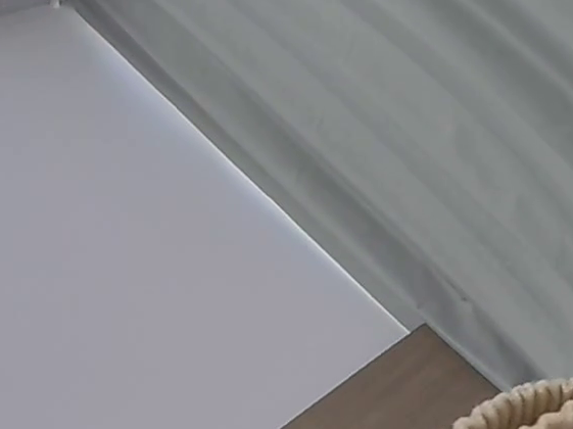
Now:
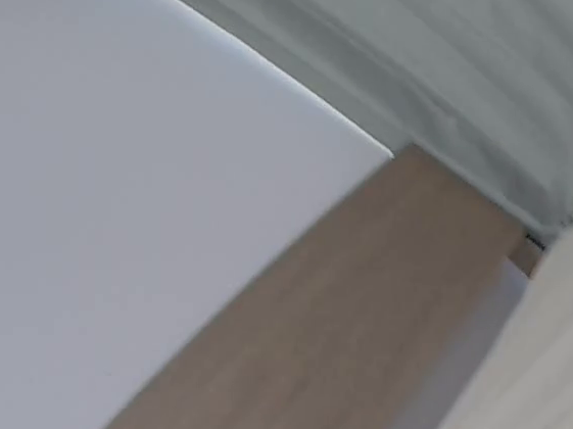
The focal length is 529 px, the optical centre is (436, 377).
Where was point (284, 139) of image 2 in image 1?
[302, 307]
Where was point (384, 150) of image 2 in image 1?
[400, 327]
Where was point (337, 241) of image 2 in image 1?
[339, 424]
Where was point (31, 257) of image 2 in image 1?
[33, 393]
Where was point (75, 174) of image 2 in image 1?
[91, 314]
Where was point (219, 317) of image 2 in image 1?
out of view
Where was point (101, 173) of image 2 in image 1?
[116, 317]
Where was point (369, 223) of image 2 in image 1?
[373, 407]
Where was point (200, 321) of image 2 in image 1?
out of view
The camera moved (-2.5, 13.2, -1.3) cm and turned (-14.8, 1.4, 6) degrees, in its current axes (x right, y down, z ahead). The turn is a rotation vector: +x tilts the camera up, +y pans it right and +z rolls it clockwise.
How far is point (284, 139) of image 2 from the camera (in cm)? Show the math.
In image 1: (302, 307)
Lens distortion: too large to triangulate
Depth ~ 127.2 cm
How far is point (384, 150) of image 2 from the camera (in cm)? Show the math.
In image 1: (400, 327)
Lens distortion: too large to triangulate
Depth ~ 136.9 cm
